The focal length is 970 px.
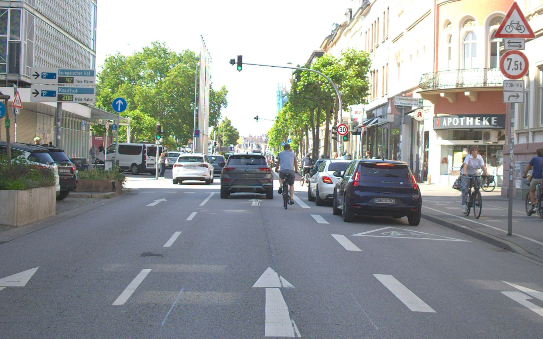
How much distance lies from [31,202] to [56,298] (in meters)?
10.00

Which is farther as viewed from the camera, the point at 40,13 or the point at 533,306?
the point at 40,13

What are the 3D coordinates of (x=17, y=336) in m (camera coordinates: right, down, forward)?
(-2.12, 1.42, 8.13)

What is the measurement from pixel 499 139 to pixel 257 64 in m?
13.3

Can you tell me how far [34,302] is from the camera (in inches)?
391

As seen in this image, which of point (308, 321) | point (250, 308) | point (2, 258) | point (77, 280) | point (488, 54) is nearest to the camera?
point (308, 321)

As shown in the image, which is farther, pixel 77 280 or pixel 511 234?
pixel 511 234

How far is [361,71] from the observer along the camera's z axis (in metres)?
54.9

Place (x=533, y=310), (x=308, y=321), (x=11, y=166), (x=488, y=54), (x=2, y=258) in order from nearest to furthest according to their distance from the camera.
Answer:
(x=308, y=321)
(x=533, y=310)
(x=2, y=258)
(x=11, y=166)
(x=488, y=54)

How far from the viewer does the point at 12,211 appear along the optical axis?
769 inches

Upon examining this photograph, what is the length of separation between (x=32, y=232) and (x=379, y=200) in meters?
7.84

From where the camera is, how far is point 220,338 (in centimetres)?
810

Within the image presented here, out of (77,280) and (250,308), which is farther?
(77,280)

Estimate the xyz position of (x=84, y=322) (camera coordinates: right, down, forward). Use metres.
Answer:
(-1.68, 1.41, 8.78)

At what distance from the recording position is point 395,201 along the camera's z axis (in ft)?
72.4

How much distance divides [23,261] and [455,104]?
3972cm

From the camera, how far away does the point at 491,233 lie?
64.6ft

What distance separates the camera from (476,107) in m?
49.5

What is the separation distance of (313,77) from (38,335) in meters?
49.0

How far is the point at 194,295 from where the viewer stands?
10475 millimetres

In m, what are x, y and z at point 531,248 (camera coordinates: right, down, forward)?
(4.65, 1.46, 17.20)

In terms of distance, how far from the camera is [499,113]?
4877 cm

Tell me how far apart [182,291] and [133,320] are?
6.41ft
